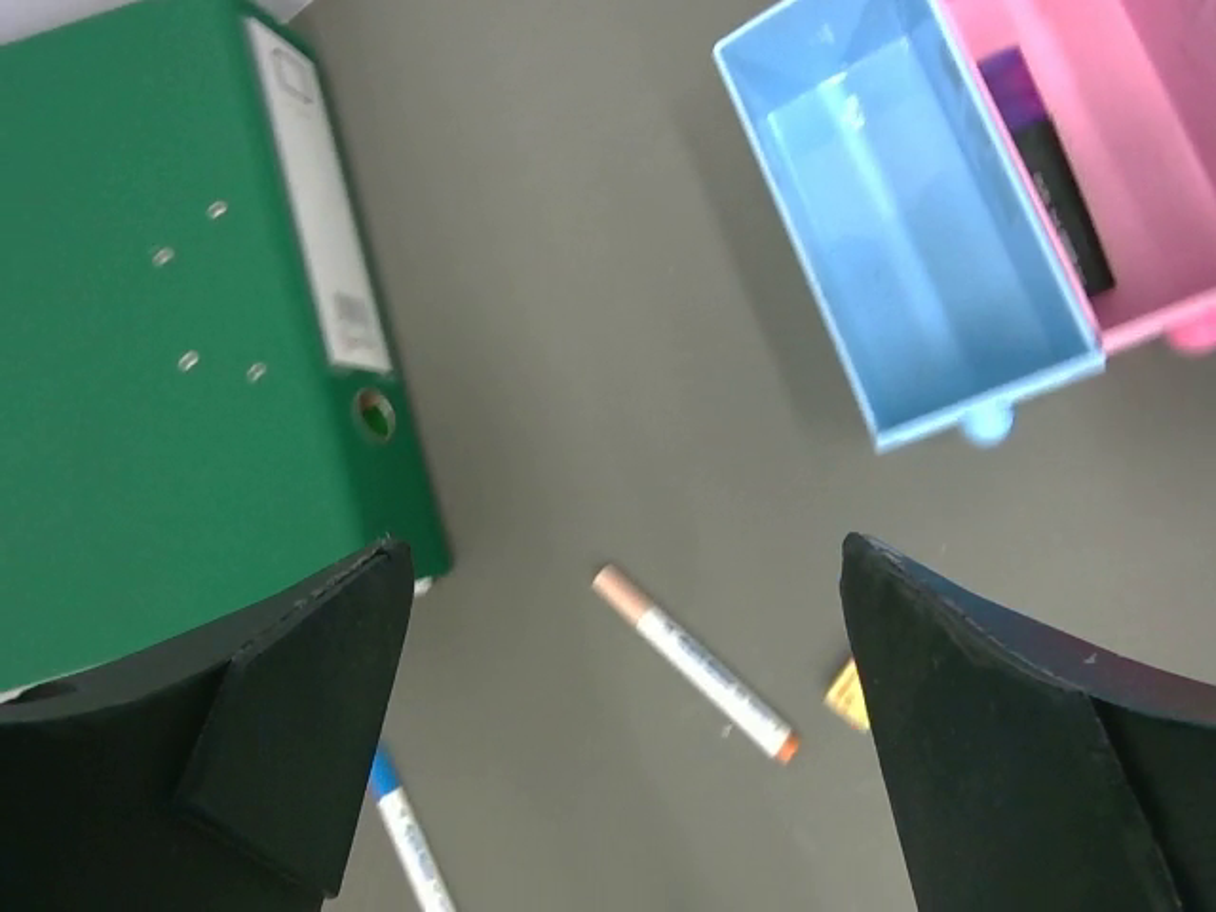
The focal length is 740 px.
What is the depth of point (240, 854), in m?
0.085
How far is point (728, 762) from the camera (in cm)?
35.6
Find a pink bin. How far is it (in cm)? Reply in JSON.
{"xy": [1125, 67], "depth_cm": 29.1}
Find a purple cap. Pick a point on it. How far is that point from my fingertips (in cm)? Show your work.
Where the fingertips would meet: at (622, 553), depth ~ 14.9 cm
Purple cap: at (1007, 75), depth ~ 29.4 cm
Forward = object depth - fingertip depth = 29.4 - 14.9 = 14.5 cm
Right of the fingertips ~ 15.6 cm
Down from the fingertips ~ -17.2 cm
Distance = sqrt(forward**2 + right**2 + down**2) = sqrt(14.5**2 + 15.6**2 + (-17.2)**2) = 27.4 cm
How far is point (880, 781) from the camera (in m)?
0.331
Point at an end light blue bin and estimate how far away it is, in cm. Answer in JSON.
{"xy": [952, 304], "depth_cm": 31.5}
